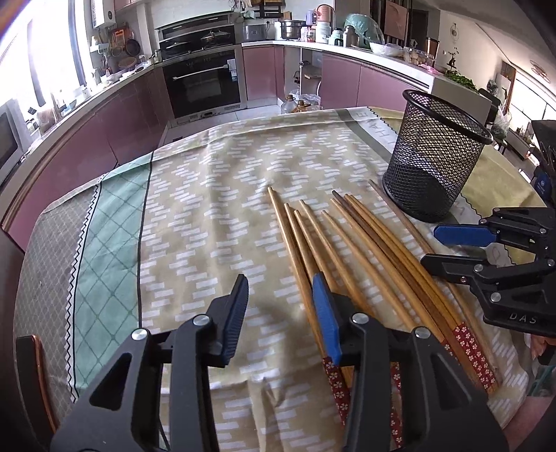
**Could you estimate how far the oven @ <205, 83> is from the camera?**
around 176.7 cm

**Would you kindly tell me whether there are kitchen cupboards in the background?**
Yes, there are.

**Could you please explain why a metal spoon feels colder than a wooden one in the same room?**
Metal conducts heat away from your hand faster than wood does.

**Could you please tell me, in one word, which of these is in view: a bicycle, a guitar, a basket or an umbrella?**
Basket

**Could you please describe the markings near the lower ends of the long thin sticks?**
Dark red with small speckles

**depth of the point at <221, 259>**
around 14.9 cm

